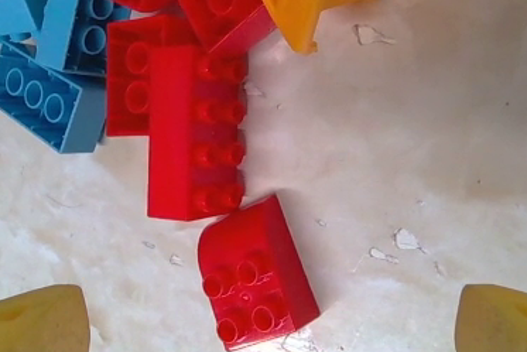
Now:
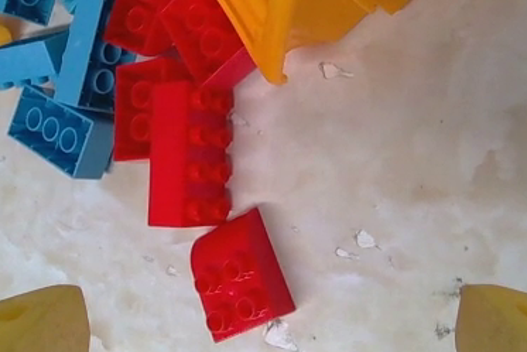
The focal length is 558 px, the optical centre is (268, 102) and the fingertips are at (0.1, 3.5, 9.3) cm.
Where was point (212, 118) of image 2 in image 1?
[223, 89]
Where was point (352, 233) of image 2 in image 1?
[390, 232]
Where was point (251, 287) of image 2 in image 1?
[269, 293]
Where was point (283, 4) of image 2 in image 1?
out of view
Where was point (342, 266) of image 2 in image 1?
[377, 269]
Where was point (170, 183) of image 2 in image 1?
[173, 168]
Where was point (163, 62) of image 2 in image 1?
[163, 21]
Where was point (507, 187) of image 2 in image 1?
out of view
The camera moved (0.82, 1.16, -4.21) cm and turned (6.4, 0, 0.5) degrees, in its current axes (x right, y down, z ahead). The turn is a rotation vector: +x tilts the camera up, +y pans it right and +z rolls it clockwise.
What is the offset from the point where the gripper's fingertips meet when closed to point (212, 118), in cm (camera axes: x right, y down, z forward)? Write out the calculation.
Same point in image 1: (223, 89)
Lens distortion: small
Without the rotation = (223, 89) rotated by (-6.4, 0, -0.5) degrees = (223, 152)
Parallax in y = 152 - 118 = 34 px
Pixels from centre = 152 - 102 = 50 px
Depth = (focal length * move down - pixels from centre * move ahead) / parallax = (558 * 1.16 - 50 * (-4.21)) / 34 = (647.28 - (-210.5)) / 34 = 857.78 / 34 = 25.2 cm
Right of the camera = (x - centre x) * depth / focal length = (212 - 268) * 25.2 / 558 = -2.5 cm
Down from the camera = (y - centre y) * depth / focal length = (118 - 102) * 25.2 / 558 = 0.7 cm
From the fingertips = (right, down, depth) - fingertips = (-2.5, 0.7, 25.2) - (0.1, 3.5, 9.3) = (-2.6, -2.8, 15.9) cm
Between the fingers? no
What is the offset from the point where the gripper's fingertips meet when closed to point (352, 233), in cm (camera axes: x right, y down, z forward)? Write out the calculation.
Same point in image 1: (390, 232)
Lens distortion: small
Without the rotation = (390, 232) rotated by (-6.4, 0, -0.5) degrees = (395, 299)
Parallax in y = 299 - 233 = 66 px
Pixels from centre = 299 - 102 = 197 px
Depth = (focal length * move down - pixels from centre * move ahead) / parallax = (558 * 1.16 - 197 * (-4.21)) / 66 = (647.28 - (-829.37)) / 66 = 1476.65 / 66 = 22.4 cm
Right of the camera = (x - centre x) * depth / focal length = (352 - 268) * 22.4 / 558 = 3.4 cm
Down from the camera = (y - centre y) * depth / focal length = (233 - 102) * 22.4 / 558 = 5.3 cm
From the fingertips = (right, down, depth) - fingertips = (3.4, 5.3, 22.4) - (0.1, 3.5, 9.3) = (3.3, 1.8, 13.1) cm
Between the fingers? no
